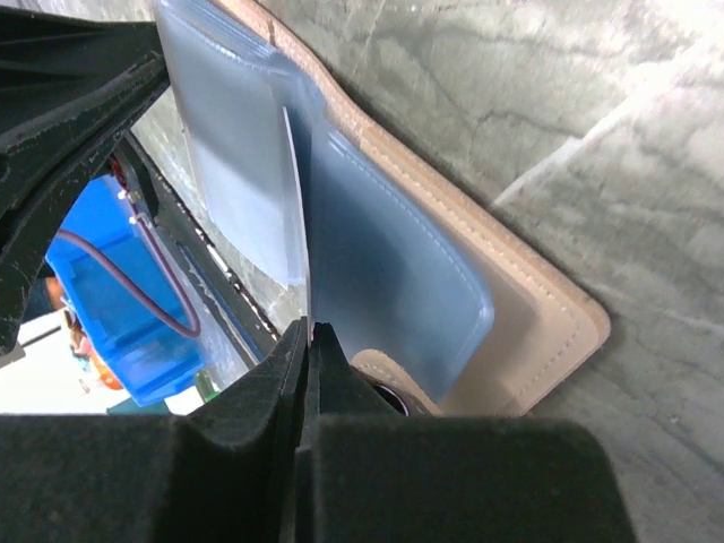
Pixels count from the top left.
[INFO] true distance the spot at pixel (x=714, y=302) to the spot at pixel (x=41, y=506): 0.08 m
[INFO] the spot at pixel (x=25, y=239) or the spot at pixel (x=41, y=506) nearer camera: the spot at pixel (x=41, y=506)
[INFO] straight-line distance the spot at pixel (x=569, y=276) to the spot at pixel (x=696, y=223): 0.02 m
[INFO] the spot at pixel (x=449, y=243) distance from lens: 0.09 m
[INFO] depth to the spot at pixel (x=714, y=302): 0.07 m
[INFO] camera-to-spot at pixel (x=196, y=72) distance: 0.15 m
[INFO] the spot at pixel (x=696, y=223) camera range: 0.06 m
